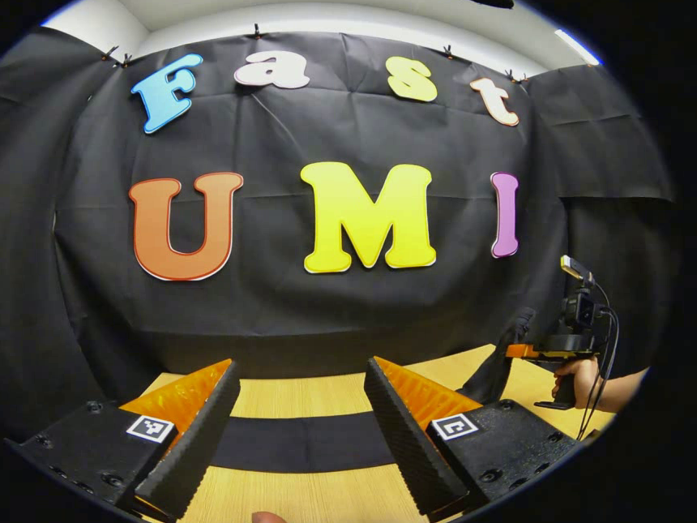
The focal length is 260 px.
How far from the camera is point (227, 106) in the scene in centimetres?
53.8

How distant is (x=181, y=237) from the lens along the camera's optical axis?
54.2 centimetres

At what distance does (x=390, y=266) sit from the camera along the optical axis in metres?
0.690

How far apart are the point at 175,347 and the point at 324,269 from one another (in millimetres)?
483

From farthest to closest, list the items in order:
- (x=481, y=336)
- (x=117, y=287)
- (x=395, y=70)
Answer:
(x=481, y=336), (x=395, y=70), (x=117, y=287)

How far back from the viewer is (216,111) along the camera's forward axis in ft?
1.747

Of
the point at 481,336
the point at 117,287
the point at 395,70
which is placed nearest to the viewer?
the point at 117,287

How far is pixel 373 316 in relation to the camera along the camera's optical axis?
695mm

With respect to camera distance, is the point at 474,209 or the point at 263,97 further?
the point at 474,209

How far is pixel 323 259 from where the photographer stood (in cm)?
63.6

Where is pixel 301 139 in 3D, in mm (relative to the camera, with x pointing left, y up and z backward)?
(110, 362, -599)

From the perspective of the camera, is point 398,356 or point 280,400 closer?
point 280,400

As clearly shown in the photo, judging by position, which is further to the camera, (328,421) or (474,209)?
(474,209)

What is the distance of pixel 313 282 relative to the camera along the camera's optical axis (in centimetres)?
63.3

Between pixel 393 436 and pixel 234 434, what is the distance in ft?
1.782

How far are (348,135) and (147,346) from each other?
2.906 ft

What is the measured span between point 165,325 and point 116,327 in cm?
19.4

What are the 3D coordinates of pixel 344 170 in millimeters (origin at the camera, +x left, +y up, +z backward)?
(6, 266, -636)

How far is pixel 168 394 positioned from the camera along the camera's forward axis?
7.9cm

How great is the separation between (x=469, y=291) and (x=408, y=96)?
0.747 metres

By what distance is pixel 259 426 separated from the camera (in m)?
0.459

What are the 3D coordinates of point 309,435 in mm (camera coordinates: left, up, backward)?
(67, -437, -452)

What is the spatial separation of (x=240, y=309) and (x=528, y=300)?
1.094 m
